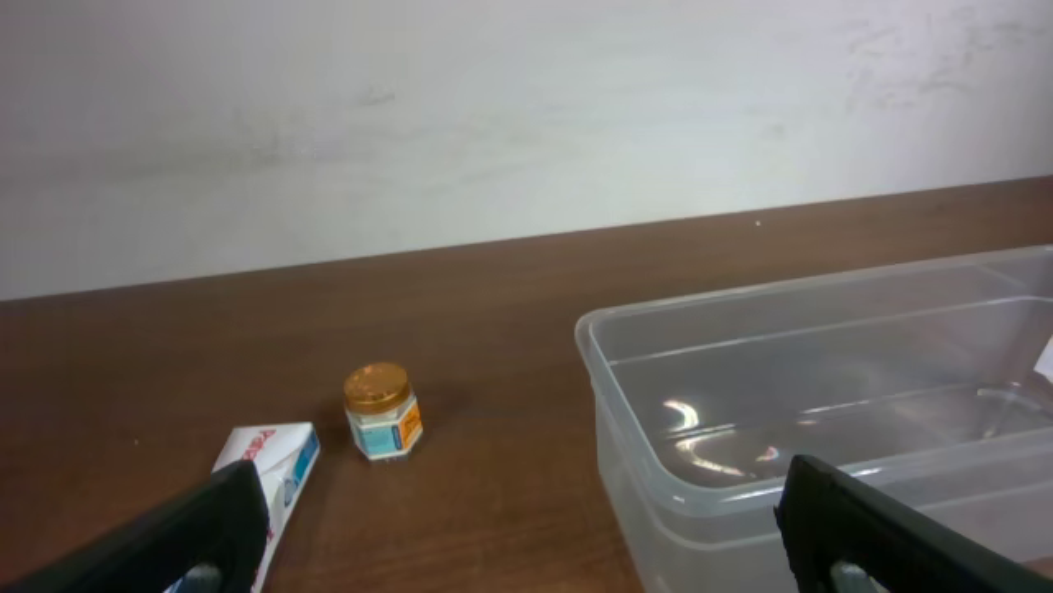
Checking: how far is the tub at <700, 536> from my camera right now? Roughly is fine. Roughly 20 cm.
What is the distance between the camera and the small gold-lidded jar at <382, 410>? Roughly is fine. The depth is 32 cm.
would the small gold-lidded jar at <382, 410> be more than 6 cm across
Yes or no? no
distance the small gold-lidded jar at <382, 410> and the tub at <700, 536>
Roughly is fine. Straight line: 19 cm.
